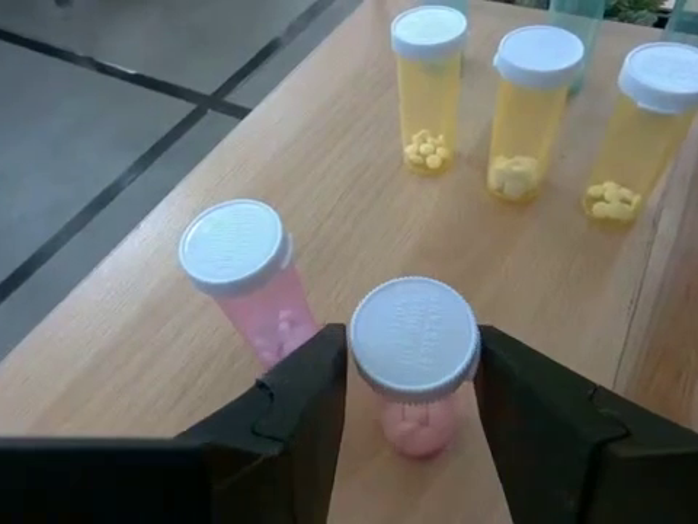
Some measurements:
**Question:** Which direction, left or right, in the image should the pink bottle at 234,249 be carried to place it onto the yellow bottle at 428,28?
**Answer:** right

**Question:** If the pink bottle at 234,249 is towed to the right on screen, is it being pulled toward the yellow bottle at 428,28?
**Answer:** yes

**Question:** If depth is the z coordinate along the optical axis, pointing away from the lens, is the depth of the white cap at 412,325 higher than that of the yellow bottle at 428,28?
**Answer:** no

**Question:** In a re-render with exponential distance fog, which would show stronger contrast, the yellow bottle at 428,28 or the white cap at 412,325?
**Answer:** the white cap

